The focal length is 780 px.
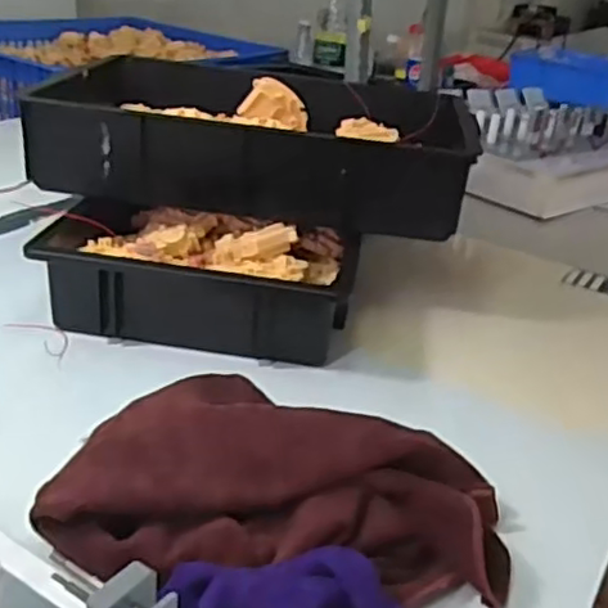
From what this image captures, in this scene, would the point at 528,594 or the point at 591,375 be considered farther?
the point at 591,375

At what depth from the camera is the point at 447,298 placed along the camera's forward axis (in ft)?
3.104

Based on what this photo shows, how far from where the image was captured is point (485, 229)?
1.261 m

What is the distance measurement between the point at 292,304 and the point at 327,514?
0.250 m

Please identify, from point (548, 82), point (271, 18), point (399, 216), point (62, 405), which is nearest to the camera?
point (62, 405)

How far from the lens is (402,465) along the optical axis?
558 mm

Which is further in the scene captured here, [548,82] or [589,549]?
[548,82]

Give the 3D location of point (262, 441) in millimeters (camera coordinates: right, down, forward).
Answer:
(-28, 95, 546)

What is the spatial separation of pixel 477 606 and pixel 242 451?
0.185 meters

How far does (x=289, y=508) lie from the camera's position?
53.2cm

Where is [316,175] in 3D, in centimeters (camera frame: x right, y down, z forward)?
(1.3, -13.0, 78.6)

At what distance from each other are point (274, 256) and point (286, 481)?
33.3cm

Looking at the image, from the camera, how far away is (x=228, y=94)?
3.413 feet

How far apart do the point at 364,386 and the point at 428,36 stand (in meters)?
0.963

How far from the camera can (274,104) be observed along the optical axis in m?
1.026

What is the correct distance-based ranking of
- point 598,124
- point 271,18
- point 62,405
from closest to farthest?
point 62,405
point 598,124
point 271,18

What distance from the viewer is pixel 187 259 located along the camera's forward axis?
85.0 centimetres

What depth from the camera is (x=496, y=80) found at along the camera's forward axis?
1952mm

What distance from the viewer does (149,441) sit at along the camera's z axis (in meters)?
0.525

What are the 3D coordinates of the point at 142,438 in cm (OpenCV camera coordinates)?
(-10.7, 9.0, 52.7)

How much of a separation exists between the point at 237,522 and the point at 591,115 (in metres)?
1.135

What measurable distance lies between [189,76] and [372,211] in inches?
15.19

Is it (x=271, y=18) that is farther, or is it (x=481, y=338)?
(x=271, y=18)
